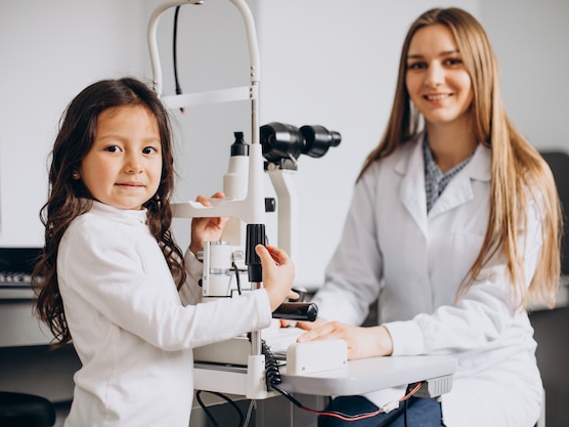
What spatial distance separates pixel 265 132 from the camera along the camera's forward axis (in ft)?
4.06

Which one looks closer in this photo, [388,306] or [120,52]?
[388,306]

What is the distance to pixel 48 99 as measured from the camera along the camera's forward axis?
2.62m

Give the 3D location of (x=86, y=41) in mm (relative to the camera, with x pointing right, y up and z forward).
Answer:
(-785, 681, 2759)

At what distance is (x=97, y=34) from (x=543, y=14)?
1931 mm

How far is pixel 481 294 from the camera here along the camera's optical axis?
1.47 m

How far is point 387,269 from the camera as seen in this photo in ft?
5.65

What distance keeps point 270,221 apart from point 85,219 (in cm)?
150

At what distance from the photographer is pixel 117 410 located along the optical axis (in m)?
0.97

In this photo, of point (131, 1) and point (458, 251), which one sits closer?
point (458, 251)

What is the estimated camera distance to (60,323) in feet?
3.83

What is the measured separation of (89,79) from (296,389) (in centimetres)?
208

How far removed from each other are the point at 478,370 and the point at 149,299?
84 centimetres

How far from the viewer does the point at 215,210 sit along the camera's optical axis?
112cm

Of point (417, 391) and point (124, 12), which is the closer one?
point (417, 391)

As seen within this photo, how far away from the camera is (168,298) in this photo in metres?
0.99

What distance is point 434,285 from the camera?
64.3 inches

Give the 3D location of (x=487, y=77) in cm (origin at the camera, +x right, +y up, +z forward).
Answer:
(48, 32, 165)

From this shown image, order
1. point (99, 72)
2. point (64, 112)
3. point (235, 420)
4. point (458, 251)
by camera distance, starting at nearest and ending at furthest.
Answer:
1. point (64, 112)
2. point (235, 420)
3. point (458, 251)
4. point (99, 72)

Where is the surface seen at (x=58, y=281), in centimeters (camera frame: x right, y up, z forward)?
(-34, -10, 106)

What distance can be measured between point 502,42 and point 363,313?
2.00 meters

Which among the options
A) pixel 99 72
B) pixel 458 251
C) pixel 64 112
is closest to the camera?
pixel 64 112

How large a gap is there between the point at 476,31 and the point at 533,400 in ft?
2.81
